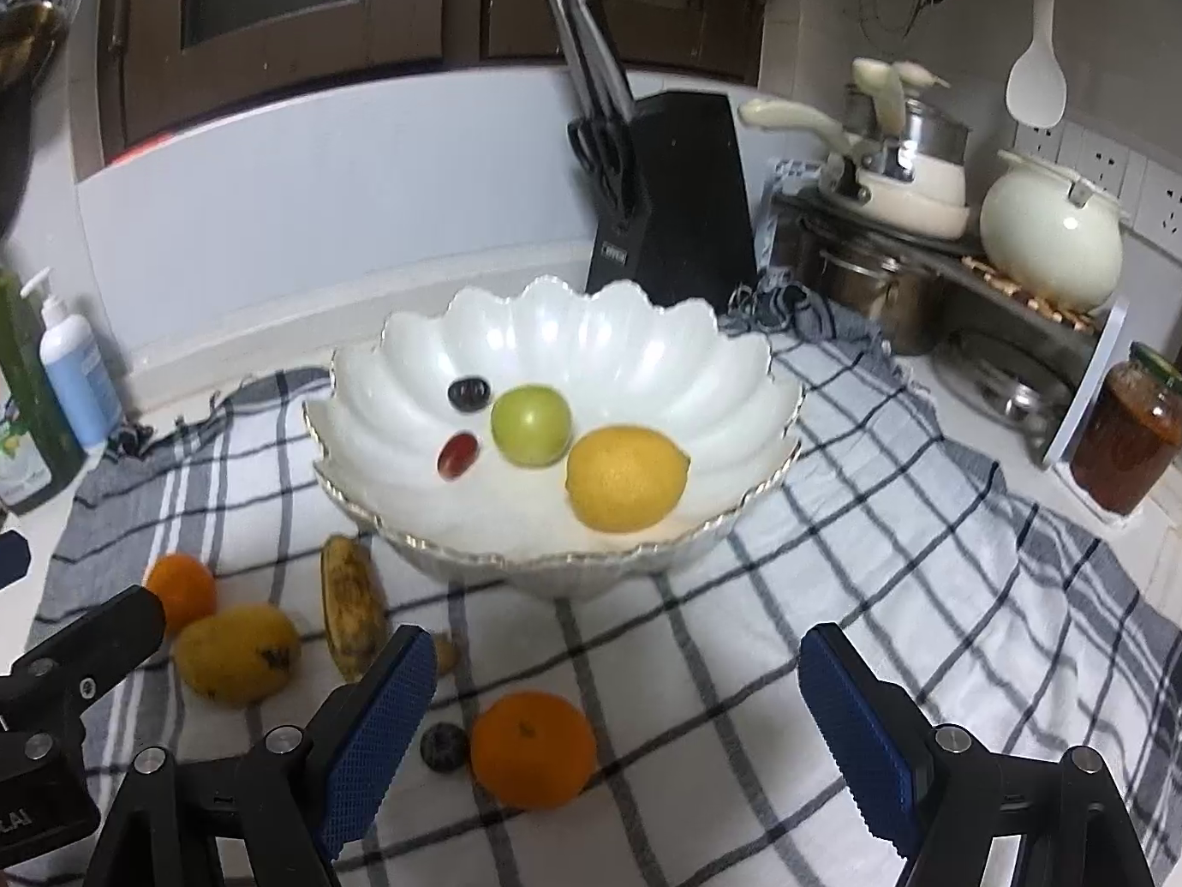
The lemon is at a depth of 25.8cm.
Along the camera's viewing axis, the white scalloped bowl is 39.3cm out.
The breadth of the green fruit is about 5.0cm.
From the lens, the checked cloth is about 27.6cm away.
